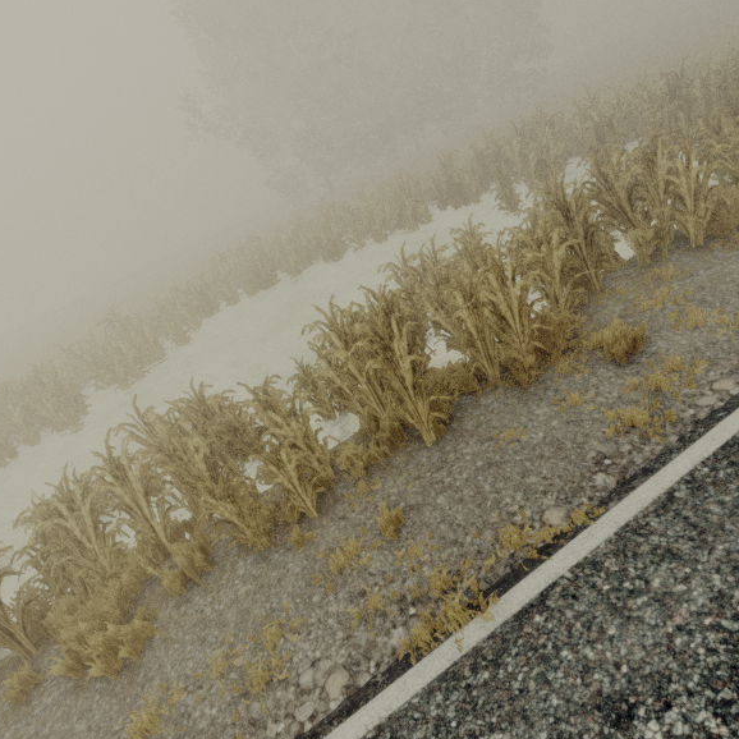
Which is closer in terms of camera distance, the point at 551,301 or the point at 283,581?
the point at 283,581

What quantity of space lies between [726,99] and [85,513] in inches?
702

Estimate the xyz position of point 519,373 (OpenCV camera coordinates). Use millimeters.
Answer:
(1966, 59, 5341)

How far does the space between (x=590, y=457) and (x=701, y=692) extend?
2.08m

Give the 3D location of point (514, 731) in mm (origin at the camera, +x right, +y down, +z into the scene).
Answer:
(900, 2246, 2565)

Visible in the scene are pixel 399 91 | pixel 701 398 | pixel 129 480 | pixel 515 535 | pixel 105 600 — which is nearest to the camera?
pixel 515 535

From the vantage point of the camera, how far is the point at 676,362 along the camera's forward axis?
461 centimetres

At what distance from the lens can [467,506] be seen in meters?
4.28

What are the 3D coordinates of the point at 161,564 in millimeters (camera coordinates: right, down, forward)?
(-2762, 2593, 5500)

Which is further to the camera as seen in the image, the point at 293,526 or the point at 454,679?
the point at 293,526

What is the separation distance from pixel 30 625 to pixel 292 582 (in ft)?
11.5

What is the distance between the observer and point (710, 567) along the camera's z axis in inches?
112

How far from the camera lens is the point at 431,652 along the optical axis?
316cm

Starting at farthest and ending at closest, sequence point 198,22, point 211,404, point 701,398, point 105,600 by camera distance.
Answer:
1. point 198,22
2. point 211,404
3. point 105,600
4. point 701,398

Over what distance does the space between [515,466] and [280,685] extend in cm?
302

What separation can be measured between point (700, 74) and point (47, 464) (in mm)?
21090

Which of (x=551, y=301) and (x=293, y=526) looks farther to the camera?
(x=551, y=301)

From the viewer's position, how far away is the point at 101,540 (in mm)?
5717

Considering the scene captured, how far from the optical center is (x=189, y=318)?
16110 mm

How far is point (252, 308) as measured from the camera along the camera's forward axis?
1749cm

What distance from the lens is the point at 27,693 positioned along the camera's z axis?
14.9ft

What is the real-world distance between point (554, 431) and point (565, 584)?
1862mm

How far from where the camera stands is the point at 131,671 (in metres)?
4.27
